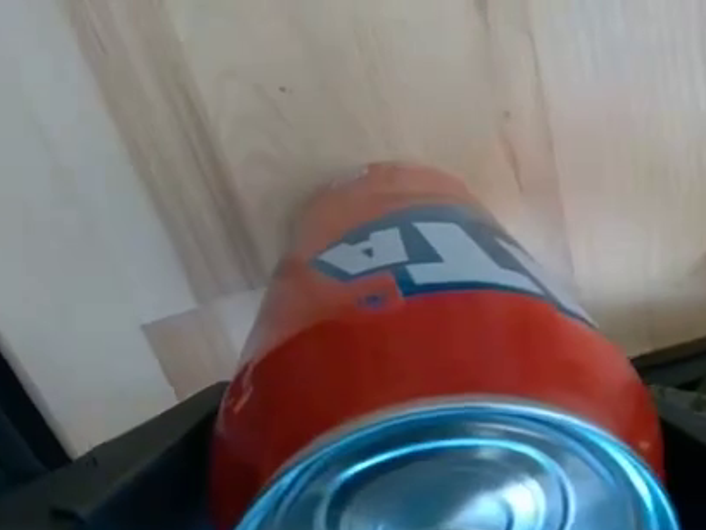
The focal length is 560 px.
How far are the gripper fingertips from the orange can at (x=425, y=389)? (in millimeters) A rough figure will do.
Something like 46 mm.
